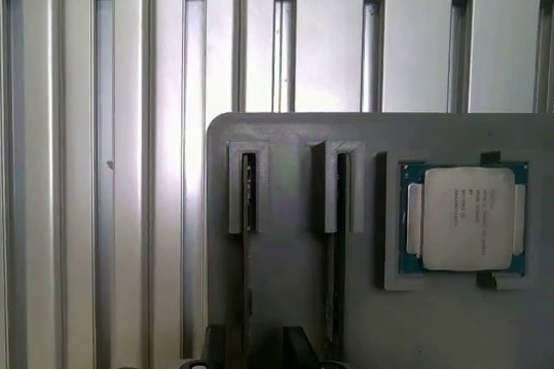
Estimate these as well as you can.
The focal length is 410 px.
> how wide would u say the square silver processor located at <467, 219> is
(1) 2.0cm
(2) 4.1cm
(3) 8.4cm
2
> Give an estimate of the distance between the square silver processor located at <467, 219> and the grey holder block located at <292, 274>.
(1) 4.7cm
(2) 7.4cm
2
